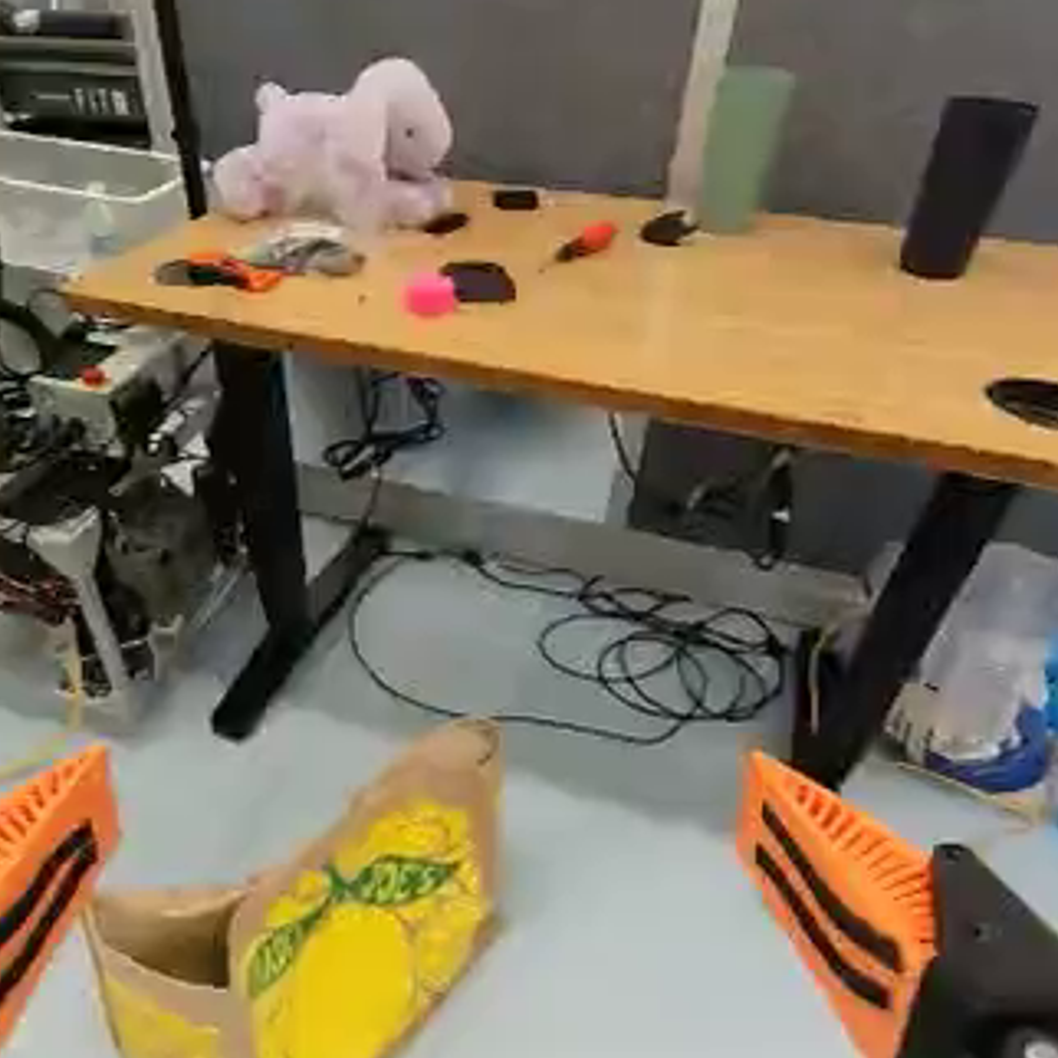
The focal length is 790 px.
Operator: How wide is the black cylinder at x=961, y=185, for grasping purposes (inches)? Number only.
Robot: 3.1
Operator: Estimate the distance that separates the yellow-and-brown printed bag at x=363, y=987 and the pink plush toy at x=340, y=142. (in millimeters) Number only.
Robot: 965
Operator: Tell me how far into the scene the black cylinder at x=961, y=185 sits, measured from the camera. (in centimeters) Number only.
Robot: 81.4
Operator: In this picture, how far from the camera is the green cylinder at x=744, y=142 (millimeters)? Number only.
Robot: 918
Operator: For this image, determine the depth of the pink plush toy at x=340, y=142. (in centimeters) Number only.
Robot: 91.2
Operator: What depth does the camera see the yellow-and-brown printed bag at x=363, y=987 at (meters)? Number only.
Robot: 0.873
